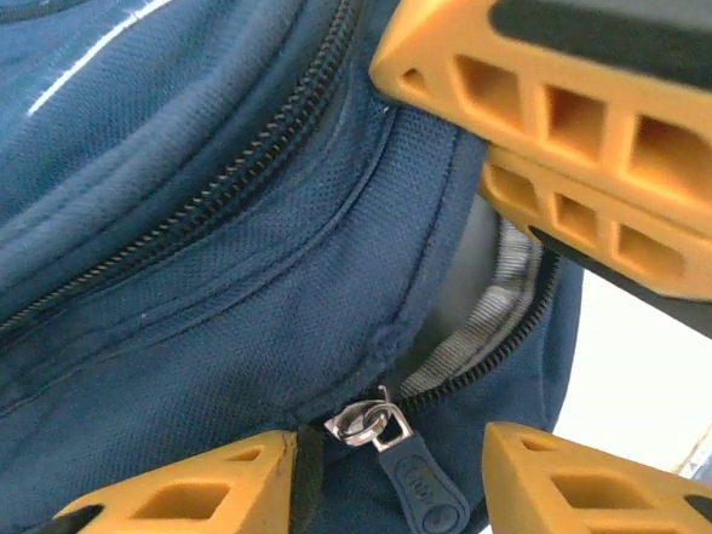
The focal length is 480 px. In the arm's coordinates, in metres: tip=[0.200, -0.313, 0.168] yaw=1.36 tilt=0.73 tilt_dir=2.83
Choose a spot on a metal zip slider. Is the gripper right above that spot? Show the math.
Metal zip slider: at (437, 511)
Spot straight below the gripper: (391, 452)
Error right in the picture ≈ 0.010 m
Error up in the picture ≈ -0.012 m
Picture right, in the arm's axes = (cos(yaw), sin(yaw)) = (cos(1.36), sin(1.36)) = (0.209, 0.978)
Picture up, in the arm's axes = (-sin(yaw), cos(yaw)) = (-0.978, 0.209)
Move = error right * picture right + error up * picture up = 0.010 * (0.209, 0.978) + (-0.012) * (-0.978, 0.209) = (0.014, 0.007) m
Target = tip + move = (0.200, -0.313) + (0.014, 0.007) = (0.214, -0.306) m
Distance to move = sqrt(0.014^2 + 0.007^2) = 0.016 m
Lined up (within 0.02 m)? 0.016 < 0.02, so yes
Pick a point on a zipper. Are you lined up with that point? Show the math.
Zipper: at (233, 190)
Spot straight below the gripper: (391, 452)
Error right in the picture ≈ -0.030 m
Error up in the picture ≈ 0.044 m
Picture right, in the arm's axes = (cos(yaw), sin(yaw)) = (cos(1.36), sin(1.36)) = (0.209, 0.978)
Picture up, in the arm's axes = (-sin(yaw), cos(yaw)) = (-0.978, 0.209)
Move = error right * picture right + error up * picture up = -0.030 * (0.209, 0.978) + 0.044 * (-0.978, 0.209) = (-0.049, -0.020) m
Target = tip + move = (0.200, -0.313) + (-0.049, -0.020) = (0.151, -0.333) m
Distance to move = sqrt((-0.049)^2 + (-0.020)^2) = 0.053 m
Lined up (within 0.02 m)? 0.053 >= 0.02, so no
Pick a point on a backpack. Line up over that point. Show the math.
Backpack: at (243, 236)
Spot straight below the gripper: (391, 452)
Error right in the picture ≈ -0.029 m
Error up in the picture ≈ 0.038 m
Picture right, in the arm's axes = (cos(yaw), sin(yaw)) = (cos(1.36), sin(1.36)) = (0.209, 0.978)
Picture up, in the arm's axes = (-sin(yaw), cos(yaw)) = (-0.978, 0.209)
Move = error right * picture right + error up * picture up = -0.029 * (0.209, 0.978) + 0.038 * (-0.978, 0.209) = (-0.043, -0.020) m
Target = tip + move = (0.200, -0.313) + (-0.043, -0.020) = (0.157, -0.333) m
Distance to move = sqrt((-0.043)^2 + (-0.020)^2) = 0.047 m
Lined up to begin with (within 0.02 m)? 0.047 >= 0.02, so no
